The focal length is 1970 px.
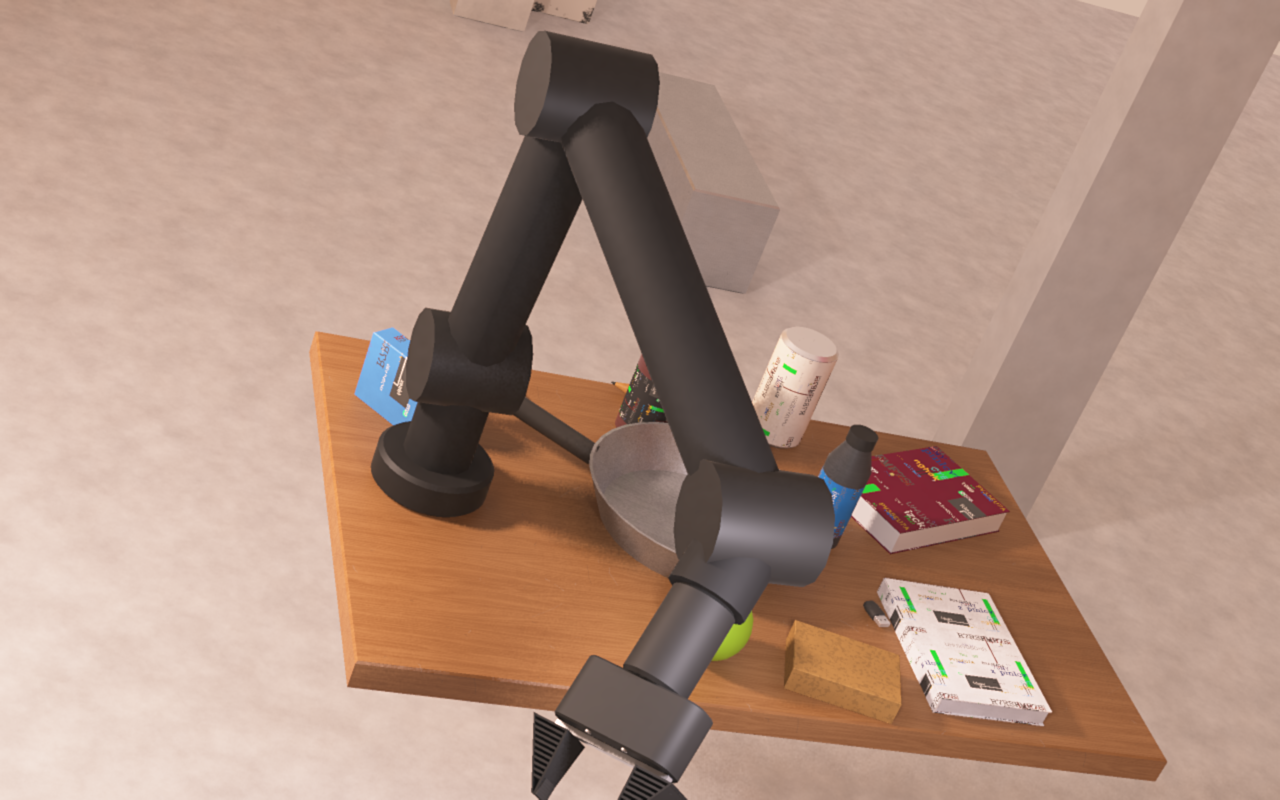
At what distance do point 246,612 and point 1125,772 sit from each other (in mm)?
1270

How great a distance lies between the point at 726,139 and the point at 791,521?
2730 millimetres

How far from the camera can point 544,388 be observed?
6.875ft

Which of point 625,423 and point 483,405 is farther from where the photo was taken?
point 625,423

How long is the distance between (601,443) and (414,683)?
392mm

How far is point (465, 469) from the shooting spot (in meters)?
1.848

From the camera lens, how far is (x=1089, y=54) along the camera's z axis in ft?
20.743

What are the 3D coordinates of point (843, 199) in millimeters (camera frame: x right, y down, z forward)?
(476, -469, 4611)

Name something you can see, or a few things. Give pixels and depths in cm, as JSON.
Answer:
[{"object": "USB stick", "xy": [876, 613], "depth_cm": 192.7}, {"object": "box", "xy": [842, 672], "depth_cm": 179.6}]

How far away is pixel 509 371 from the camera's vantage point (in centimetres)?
177.8

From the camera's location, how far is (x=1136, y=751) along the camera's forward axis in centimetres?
189.2

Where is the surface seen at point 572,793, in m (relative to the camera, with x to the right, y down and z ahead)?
(-0.089, 0.517, 2.585)

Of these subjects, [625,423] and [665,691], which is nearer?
[665,691]

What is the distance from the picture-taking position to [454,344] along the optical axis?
5.773 ft

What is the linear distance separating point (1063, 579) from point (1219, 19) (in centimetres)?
102.6

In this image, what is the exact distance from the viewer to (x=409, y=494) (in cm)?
181.8

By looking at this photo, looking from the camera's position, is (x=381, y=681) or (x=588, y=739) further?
(x=381, y=681)

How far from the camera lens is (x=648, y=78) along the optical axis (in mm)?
1588
